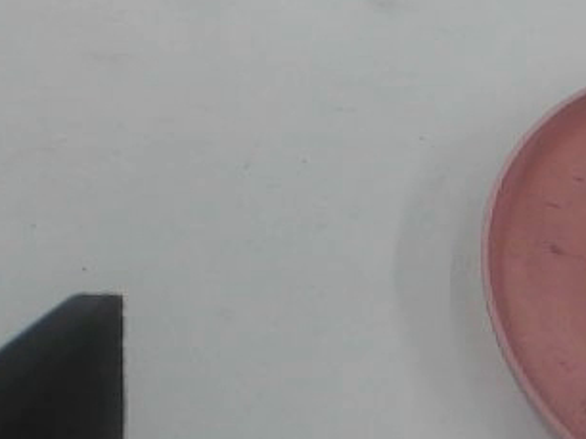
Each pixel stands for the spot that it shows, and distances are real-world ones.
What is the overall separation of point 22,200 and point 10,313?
2.17 inches

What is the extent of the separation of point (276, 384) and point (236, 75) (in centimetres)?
16.1

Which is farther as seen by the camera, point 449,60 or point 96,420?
point 449,60

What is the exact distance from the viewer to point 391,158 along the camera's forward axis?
0.435 metres

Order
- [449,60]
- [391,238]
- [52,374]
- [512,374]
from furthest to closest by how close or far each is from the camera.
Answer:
1. [449,60]
2. [391,238]
3. [512,374]
4. [52,374]

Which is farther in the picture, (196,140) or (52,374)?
(196,140)

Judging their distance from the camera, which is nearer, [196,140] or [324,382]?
[324,382]

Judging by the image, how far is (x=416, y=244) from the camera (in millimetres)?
409

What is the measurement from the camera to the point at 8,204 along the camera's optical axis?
43.9cm

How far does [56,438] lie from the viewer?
0.103 meters

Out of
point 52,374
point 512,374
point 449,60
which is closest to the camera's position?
point 52,374

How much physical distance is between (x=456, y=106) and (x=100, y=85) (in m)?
0.172

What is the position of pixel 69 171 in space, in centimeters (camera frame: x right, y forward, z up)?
(-9.9, 44.6, 2.2)

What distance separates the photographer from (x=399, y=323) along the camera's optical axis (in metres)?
0.390

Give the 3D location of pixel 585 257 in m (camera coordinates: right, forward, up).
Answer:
(0.120, 0.387, -0.016)

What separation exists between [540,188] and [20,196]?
22.8 cm

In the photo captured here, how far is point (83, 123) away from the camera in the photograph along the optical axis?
46.0 cm

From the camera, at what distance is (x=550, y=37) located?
1.536 feet

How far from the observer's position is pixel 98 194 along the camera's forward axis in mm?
437

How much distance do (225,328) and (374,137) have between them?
0.113 m

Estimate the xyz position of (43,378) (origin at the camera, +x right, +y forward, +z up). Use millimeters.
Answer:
(-24, 100, -15)

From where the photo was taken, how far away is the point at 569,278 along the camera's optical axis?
38.2 cm

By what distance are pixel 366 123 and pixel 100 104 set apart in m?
0.127
